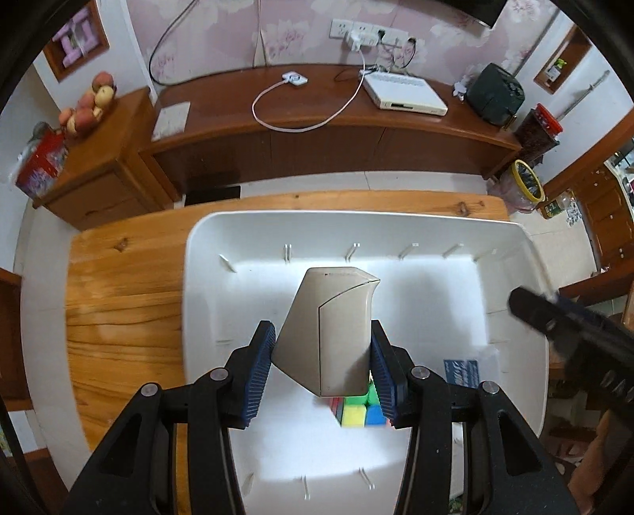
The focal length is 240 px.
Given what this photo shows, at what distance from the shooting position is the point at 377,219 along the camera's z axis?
16.7 centimetres

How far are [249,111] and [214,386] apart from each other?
808 millimetres

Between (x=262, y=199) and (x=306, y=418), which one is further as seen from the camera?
(x=262, y=199)

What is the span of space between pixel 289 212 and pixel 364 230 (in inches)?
2.48

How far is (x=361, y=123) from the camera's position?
0.711 m

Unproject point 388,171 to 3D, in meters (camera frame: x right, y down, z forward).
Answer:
(0.335, -0.445, 1.071)

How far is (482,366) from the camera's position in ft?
0.547

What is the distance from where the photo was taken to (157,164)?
0.671 m

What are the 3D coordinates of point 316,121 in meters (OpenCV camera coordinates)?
(-0.004, -0.453, 0.674)

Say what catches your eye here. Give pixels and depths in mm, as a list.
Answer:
- beige case (329, 329): 90 mm
- white bin (206, 254): 161 mm
- table (119, 285): 201 mm

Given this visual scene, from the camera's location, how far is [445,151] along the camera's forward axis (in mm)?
924

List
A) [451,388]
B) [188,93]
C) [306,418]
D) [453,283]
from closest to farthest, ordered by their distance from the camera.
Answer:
[451,388], [306,418], [453,283], [188,93]

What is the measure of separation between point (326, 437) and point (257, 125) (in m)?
0.767

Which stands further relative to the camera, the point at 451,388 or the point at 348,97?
the point at 348,97

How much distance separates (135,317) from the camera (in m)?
0.196

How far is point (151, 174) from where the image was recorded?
2.234 ft

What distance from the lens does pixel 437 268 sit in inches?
9.77

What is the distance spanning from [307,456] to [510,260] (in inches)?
11.49
